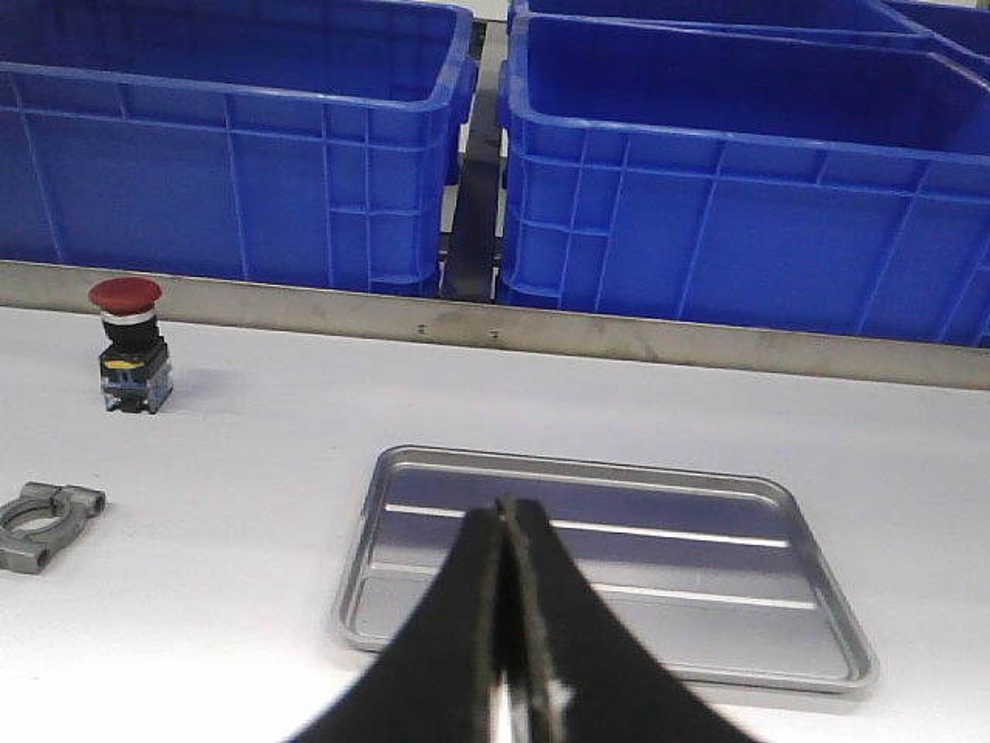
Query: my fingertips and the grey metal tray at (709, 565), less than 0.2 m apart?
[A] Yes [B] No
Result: B
